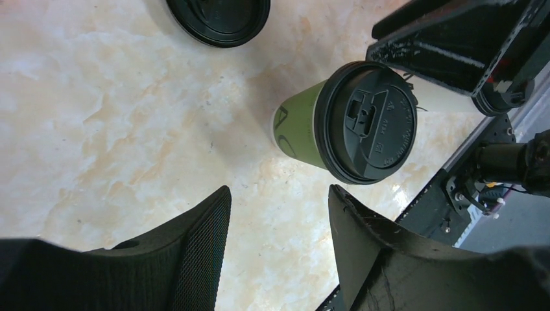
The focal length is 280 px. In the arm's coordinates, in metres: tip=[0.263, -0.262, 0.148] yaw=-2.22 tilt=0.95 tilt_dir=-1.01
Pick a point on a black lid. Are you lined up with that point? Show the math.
Black lid: at (224, 23)
Going straight down, the gripper lands at: (218, 175)
Error right in the image: about -0.001 m
Error up in the image: about 0.139 m
Image right, in the arm's axes = (cos(yaw), sin(yaw)) = (cos(-2.22), sin(-2.22)) = (-0.605, -0.797)
Image up, in the arm's axes = (-sin(yaw), cos(yaw)) = (0.797, -0.605)
Move = error right * image right + error up * image up = -0.001 * (-0.605, -0.797) + 0.139 * (0.797, -0.605) = (0.111, -0.083) m
Goal = tip + move = (0.263, -0.262) + (0.111, -0.083) = (0.374, -0.345) m
Length of the move = sqrt(0.111^2 + (-0.083)^2) = 0.139 m
Lined up (within 0.02 m)? 0.139 >= 0.02, so no
